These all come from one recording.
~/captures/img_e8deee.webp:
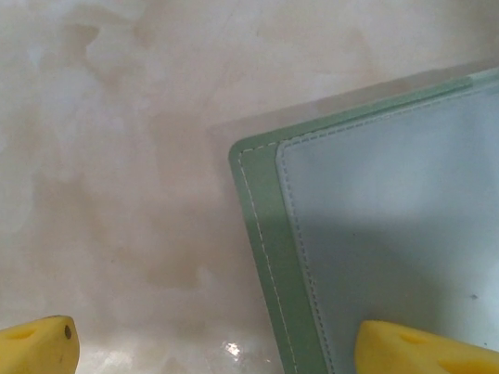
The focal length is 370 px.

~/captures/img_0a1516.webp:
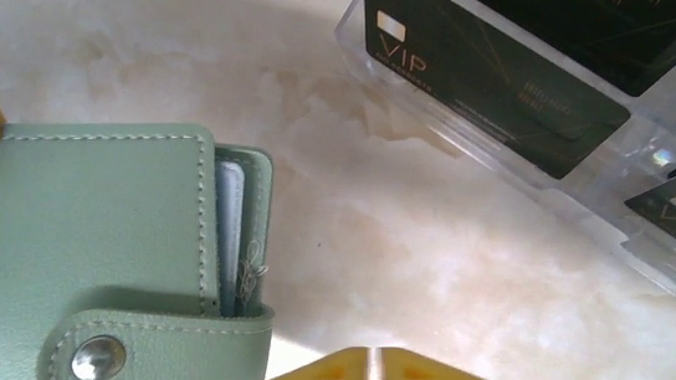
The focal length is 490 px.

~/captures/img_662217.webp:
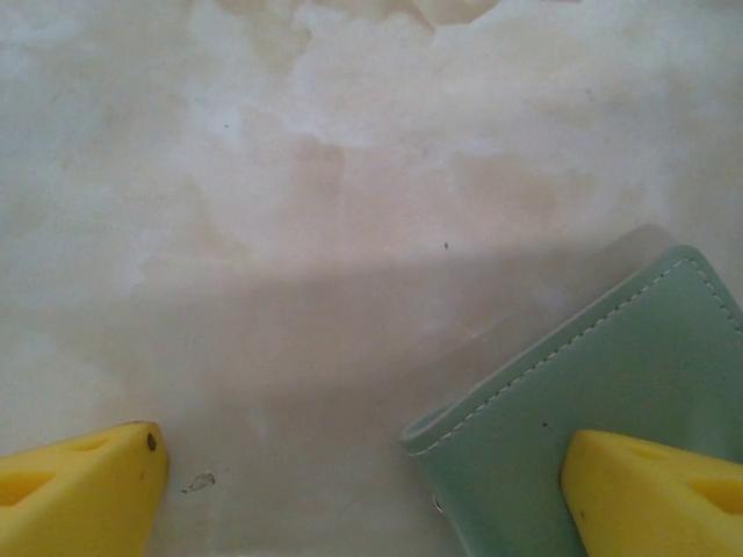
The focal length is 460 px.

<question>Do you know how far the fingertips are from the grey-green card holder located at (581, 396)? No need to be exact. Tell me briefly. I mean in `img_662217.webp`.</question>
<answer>Around 4 cm, I'd say.</answer>
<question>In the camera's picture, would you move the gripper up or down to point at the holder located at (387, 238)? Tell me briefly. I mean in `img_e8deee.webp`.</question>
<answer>I'd say up.</answer>
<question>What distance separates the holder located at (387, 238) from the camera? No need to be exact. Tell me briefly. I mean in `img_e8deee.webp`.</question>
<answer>That's 9 cm.</answer>
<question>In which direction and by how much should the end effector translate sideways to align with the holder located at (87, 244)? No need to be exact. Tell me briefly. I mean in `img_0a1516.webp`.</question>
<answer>About 6 cm to the left, I think.</answer>
